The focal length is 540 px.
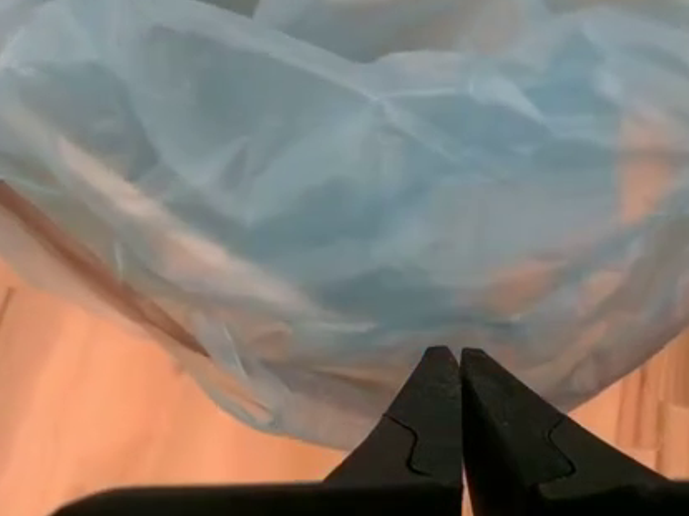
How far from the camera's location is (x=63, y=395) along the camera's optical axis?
15.62 inches

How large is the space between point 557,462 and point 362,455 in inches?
0.88

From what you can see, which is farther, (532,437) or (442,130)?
(442,130)

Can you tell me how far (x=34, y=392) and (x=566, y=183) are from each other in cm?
40.9

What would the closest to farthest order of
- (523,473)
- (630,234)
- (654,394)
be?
(523,473)
(630,234)
(654,394)

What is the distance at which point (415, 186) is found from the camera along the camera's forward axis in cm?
10.4

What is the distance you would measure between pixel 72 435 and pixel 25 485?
40 millimetres

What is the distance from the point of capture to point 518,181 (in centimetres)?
10.2

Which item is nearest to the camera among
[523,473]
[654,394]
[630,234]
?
[523,473]

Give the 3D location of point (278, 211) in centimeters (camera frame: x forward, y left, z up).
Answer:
(10.6, 1.2, 0.9)

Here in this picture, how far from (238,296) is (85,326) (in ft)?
1.161

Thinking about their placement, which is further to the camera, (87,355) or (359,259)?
(87,355)

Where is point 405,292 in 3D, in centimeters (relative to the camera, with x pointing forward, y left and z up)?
(10.1, -1.2, -0.7)

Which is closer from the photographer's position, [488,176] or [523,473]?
[523,473]

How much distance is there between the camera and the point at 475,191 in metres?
0.102

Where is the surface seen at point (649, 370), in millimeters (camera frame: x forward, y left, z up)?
(382, -234, -86)

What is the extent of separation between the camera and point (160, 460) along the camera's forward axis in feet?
1.237

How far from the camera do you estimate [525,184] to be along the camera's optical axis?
0.333 ft

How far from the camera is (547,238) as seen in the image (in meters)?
0.099

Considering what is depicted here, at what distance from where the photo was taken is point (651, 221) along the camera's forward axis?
0.098m

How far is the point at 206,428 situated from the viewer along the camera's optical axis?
383mm

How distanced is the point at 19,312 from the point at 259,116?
38.5 cm

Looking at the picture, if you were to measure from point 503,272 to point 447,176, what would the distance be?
22 mm
